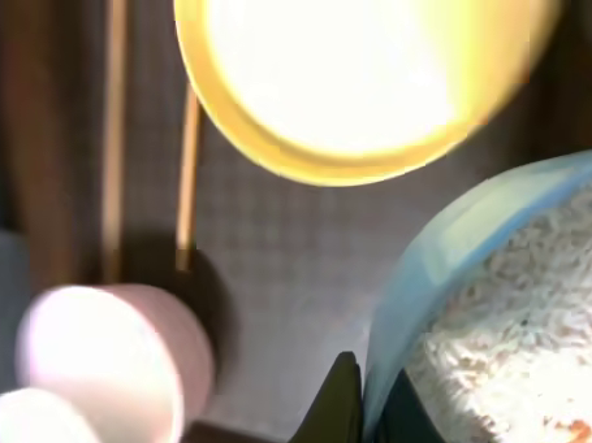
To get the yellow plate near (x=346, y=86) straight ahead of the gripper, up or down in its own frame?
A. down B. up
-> B
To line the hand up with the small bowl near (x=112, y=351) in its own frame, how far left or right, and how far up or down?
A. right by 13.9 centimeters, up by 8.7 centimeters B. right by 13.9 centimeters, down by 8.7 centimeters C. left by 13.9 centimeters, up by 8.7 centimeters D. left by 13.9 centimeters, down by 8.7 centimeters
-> D
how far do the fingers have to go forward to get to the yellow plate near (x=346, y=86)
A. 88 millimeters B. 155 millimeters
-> B
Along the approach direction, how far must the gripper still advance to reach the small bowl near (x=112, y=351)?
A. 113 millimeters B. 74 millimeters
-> A
